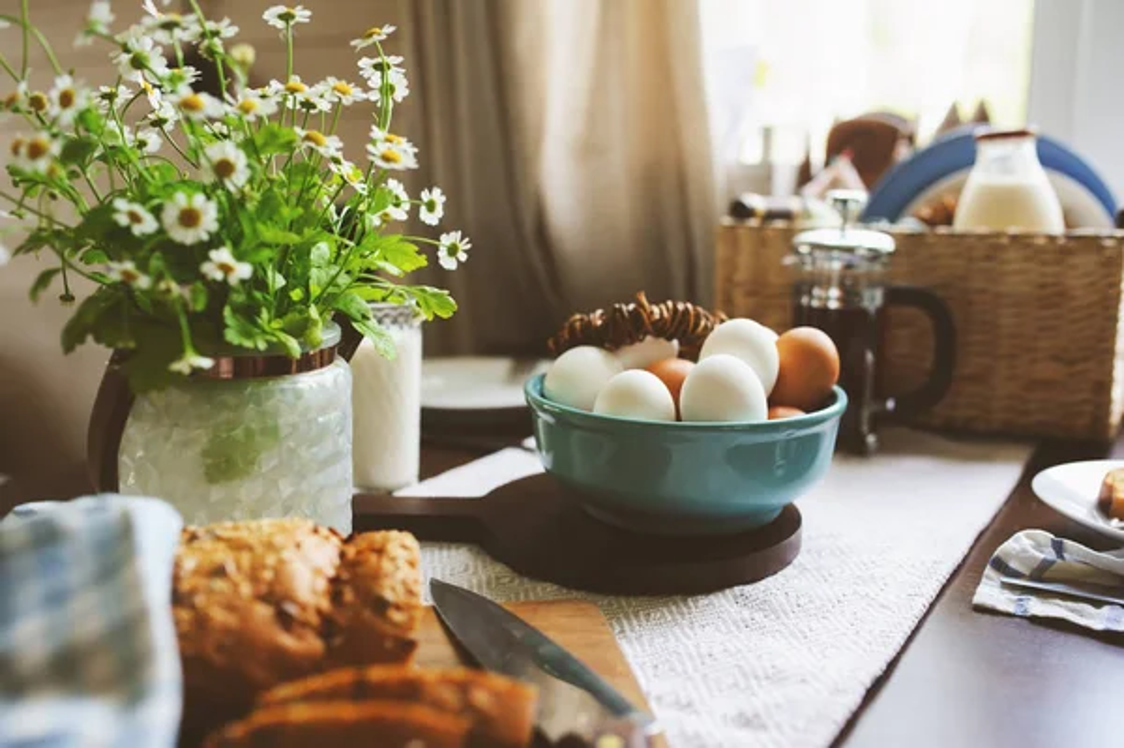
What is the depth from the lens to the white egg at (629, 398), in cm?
70.4
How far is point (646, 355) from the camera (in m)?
0.801
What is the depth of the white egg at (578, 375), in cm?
75.8
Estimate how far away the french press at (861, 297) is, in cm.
105.8
